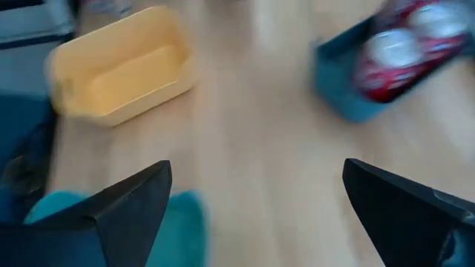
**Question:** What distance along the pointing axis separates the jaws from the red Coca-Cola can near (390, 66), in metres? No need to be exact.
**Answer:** Approximately 0.18 m.

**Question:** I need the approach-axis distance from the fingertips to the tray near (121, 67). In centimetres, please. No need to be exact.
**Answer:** Looks like 37 cm.

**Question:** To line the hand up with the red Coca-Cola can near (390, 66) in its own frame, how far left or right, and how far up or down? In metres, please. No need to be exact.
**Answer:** Move the gripper 0.16 m to the right and 0.03 m up.

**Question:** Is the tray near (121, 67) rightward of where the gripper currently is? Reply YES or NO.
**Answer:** NO.

